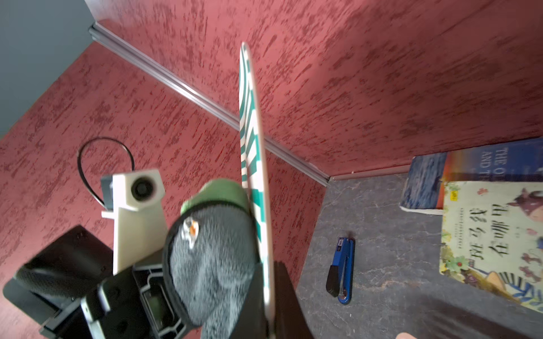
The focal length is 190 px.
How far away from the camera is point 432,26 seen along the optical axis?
0.857 feet

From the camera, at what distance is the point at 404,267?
0.419m

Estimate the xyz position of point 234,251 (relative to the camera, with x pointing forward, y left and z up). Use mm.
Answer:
(116, 21, -49)

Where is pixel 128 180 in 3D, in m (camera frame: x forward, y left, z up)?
(0.162, 0.118, -0.011)

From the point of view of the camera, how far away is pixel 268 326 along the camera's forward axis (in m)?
0.065

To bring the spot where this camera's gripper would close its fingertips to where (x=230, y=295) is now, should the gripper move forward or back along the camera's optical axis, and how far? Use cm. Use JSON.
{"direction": "forward", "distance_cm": 2.5}

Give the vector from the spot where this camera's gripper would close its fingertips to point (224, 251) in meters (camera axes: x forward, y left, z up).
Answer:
(0.021, 0.027, 0.002)

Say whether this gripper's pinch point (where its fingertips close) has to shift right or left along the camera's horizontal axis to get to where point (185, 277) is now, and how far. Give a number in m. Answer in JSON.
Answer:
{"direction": "left", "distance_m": 0.055}

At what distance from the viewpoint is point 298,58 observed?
39.2 cm

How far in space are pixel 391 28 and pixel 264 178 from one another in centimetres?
34.3

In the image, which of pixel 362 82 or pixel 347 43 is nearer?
pixel 347 43

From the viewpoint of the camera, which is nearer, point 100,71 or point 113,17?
point 113,17

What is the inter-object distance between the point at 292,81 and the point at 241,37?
0.141 m

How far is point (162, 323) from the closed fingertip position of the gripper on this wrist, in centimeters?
11.4

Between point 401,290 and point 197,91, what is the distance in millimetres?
776

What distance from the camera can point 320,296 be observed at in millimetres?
575

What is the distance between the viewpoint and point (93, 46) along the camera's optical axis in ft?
1.962

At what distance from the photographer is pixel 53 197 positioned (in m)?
0.512

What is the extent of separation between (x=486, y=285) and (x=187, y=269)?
0.459m

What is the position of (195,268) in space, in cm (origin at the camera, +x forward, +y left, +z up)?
(12.2, 4.7, -6.1)

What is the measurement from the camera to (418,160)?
489 millimetres

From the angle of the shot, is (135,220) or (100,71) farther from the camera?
(100,71)

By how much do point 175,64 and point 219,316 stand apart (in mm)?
664

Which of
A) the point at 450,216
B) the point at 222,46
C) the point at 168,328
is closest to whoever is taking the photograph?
the point at 168,328

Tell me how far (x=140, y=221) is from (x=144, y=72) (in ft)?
2.148

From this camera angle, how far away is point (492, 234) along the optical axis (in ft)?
1.032

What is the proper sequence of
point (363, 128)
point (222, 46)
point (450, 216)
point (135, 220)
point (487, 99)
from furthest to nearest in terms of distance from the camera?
point (363, 128) → point (222, 46) → point (450, 216) → point (487, 99) → point (135, 220)
